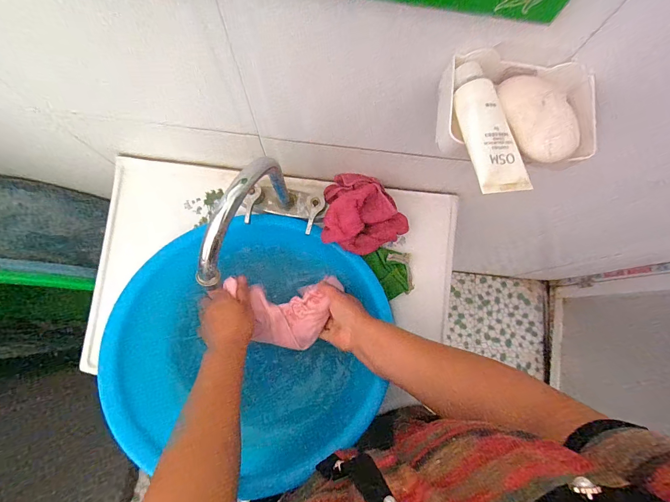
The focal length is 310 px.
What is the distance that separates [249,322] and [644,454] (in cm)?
41.3

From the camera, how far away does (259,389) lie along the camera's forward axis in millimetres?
489

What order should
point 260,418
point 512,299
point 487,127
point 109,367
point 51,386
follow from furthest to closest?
point 512,299
point 51,386
point 260,418
point 109,367
point 487,127

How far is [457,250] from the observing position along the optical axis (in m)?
1.41

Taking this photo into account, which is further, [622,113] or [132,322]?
[622,113]

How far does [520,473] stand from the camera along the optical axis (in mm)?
196

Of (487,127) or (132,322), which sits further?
(132,322)

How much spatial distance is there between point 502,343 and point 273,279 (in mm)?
1111

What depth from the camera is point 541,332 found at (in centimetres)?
127.7

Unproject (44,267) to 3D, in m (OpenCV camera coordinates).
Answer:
(-0.613, 0.034, 0.659)

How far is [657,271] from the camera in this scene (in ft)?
2.97

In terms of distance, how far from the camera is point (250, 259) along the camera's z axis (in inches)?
21.88

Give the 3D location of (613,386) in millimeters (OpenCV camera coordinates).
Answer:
(913, 443, 1026)

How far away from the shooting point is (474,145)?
0.26 m

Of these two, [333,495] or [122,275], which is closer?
[333,495]

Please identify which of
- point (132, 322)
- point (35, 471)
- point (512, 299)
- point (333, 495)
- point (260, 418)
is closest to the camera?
point (333, 495)

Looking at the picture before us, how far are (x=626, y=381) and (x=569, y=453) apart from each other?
1113mm

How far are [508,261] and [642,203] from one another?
0.52 meters

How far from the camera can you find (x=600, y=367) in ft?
3.48

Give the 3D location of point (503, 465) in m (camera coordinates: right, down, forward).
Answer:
(0.111, 0.141, 0.205)

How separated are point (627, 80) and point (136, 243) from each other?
1.09m

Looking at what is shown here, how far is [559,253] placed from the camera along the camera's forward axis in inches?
47.08

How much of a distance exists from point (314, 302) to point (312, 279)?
0.06 m
